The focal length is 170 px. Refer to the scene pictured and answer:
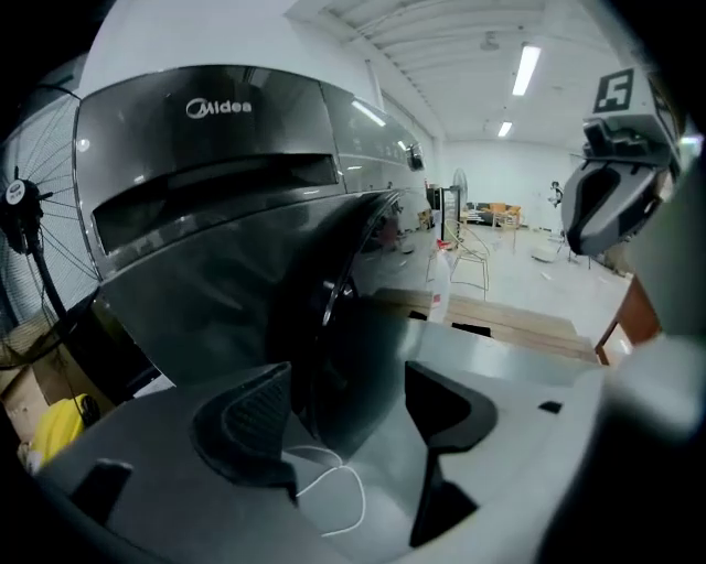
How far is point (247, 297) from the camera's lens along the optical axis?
0.364 ft

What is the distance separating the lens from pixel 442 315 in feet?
3.29

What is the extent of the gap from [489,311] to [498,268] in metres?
1.36

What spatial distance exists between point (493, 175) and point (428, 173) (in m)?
2.43

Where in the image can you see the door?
(330, 296)

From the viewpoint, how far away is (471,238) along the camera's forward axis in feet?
10.53

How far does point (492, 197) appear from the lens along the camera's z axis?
156.93 inches

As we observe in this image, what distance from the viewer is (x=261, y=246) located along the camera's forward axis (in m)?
0.11

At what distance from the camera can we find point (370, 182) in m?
0.19

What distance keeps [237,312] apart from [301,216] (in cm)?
9.1

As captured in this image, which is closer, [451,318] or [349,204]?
[349,204]

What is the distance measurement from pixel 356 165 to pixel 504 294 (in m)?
2.06

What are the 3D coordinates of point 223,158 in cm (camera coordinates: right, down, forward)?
(-8.3, -8.0, 7.6)

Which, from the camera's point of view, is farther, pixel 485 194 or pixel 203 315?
pixel 485 194

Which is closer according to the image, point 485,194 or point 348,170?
point 348,170

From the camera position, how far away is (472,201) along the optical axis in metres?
4.41

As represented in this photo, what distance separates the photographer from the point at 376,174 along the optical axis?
0.647ft

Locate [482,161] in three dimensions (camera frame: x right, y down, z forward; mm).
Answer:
(3980, -3686, 3651)
